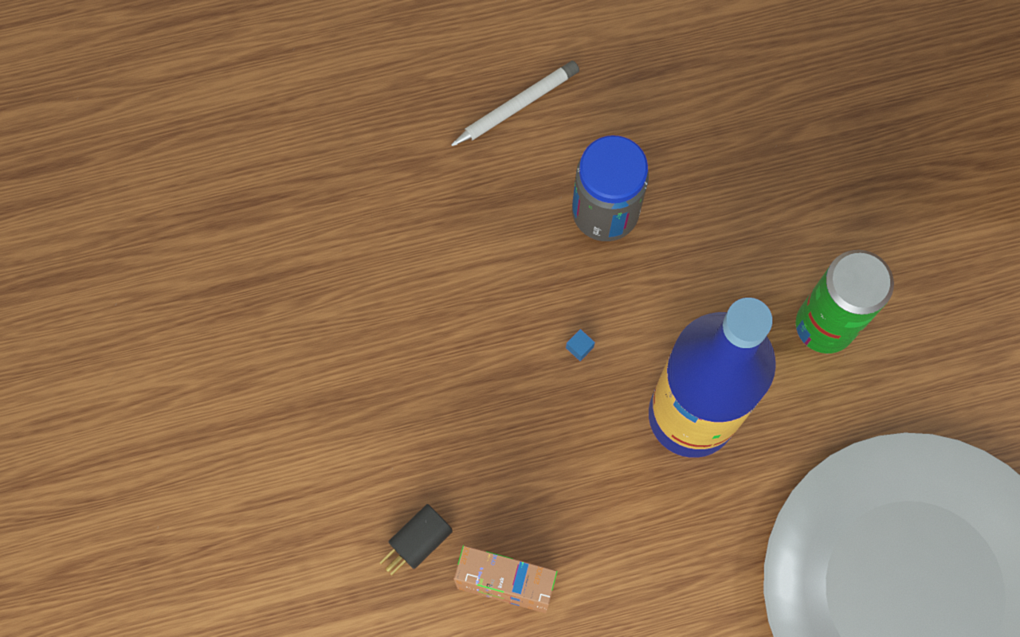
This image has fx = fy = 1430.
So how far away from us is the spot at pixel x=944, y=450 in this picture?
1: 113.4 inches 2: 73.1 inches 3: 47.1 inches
3
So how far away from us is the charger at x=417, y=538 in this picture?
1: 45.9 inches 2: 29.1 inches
1
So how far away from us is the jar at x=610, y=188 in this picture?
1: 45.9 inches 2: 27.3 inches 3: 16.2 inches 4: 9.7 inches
1
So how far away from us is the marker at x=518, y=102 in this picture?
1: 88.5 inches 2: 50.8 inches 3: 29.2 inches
2
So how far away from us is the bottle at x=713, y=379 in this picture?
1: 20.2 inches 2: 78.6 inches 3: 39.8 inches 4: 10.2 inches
3
